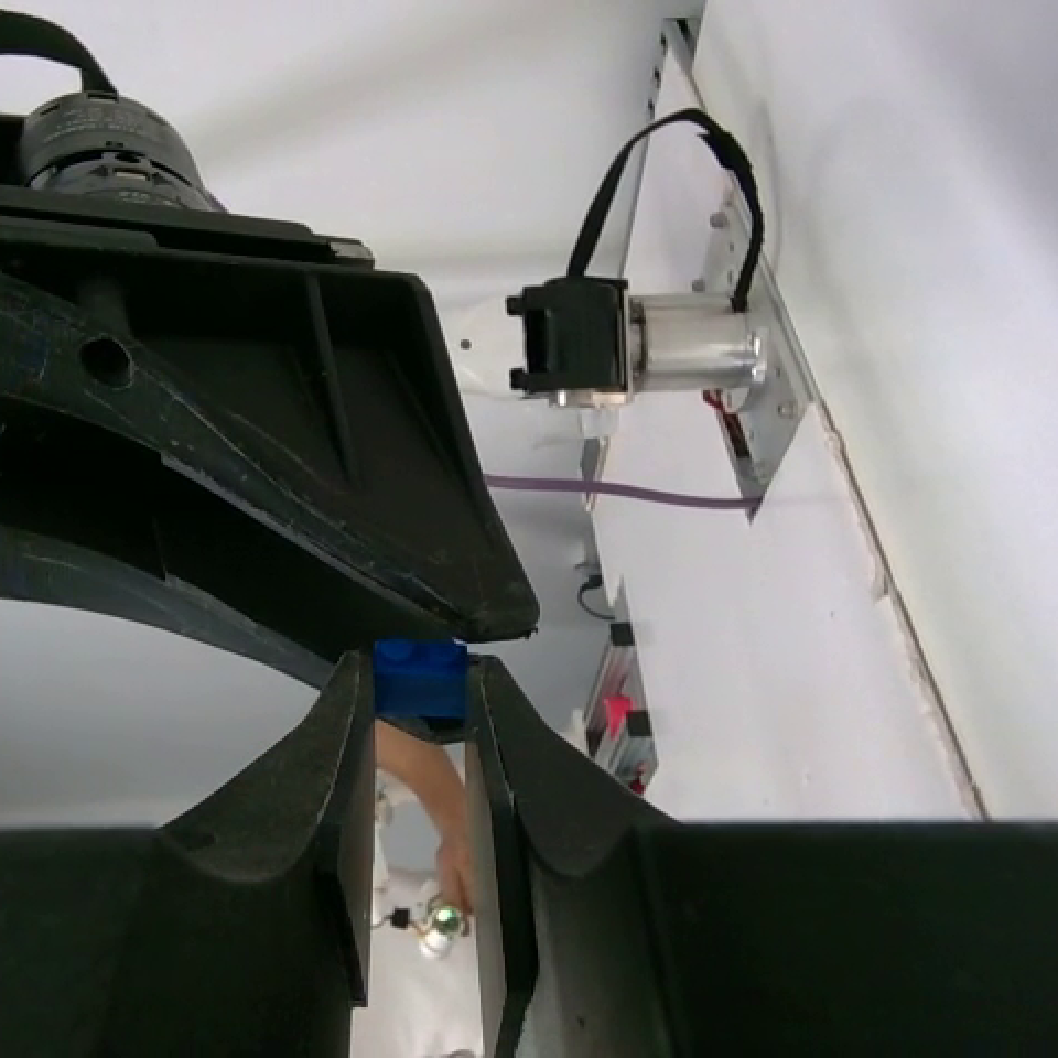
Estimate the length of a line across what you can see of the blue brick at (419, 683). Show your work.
Real size ≈ 1.3 cm
Edge pixels: (418, 720), (421, 643)
Size in pixels = √((421 - 418)² + (720 - 643)²) = 77 px
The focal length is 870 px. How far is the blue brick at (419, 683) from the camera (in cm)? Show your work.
Distance = focal length · real size / size in pixels = 870 · 1.3 / 77 = 14.7 cm
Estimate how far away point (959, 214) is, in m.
0.364
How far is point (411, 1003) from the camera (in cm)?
101.0
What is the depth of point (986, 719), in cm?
36.5
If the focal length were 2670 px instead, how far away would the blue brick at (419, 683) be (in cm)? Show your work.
Distance = focal length · real size / size in pixels = 2670 · 1.3 / 77 = 45.1 cm
